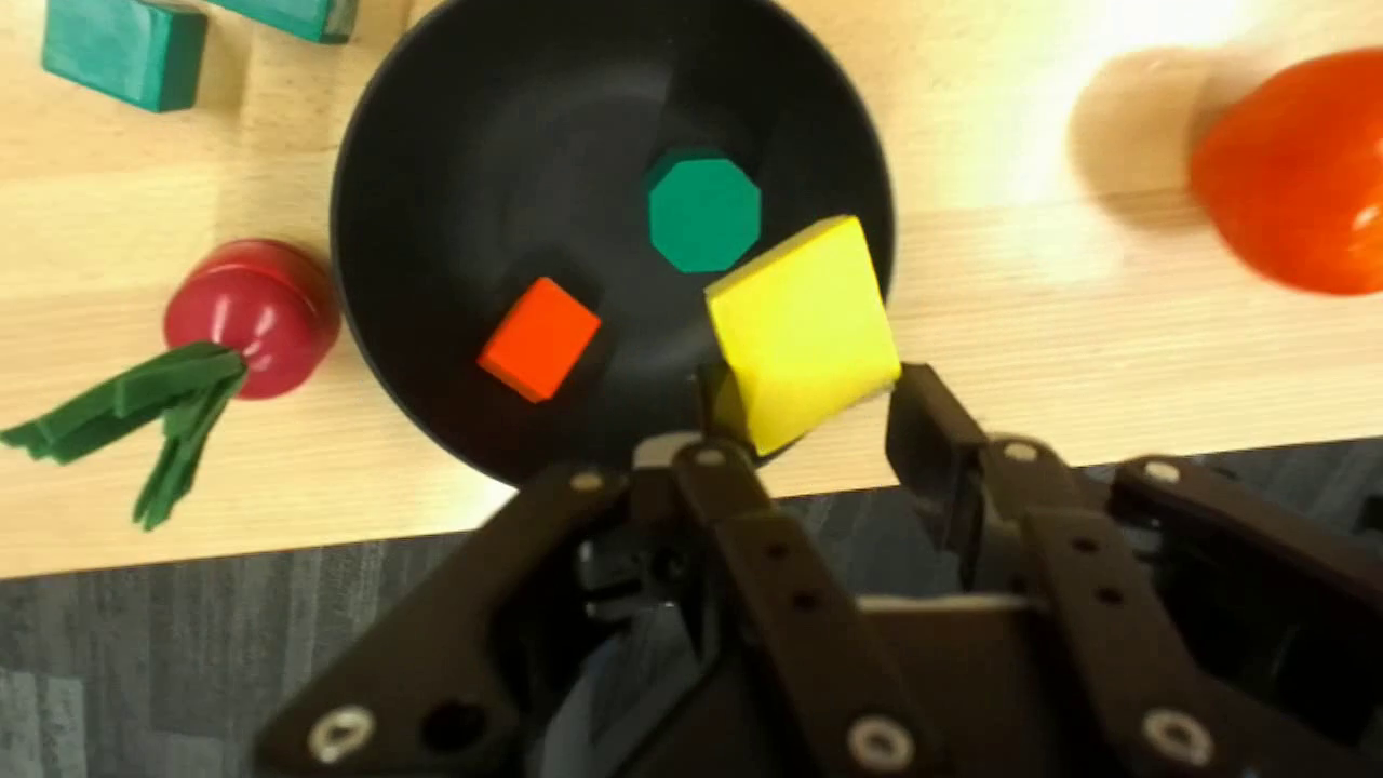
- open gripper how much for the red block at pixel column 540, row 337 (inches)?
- 1.2 inches.
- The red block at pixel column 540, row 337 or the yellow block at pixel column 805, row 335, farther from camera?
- The red block.
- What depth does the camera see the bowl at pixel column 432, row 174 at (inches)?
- 10.5 inches.
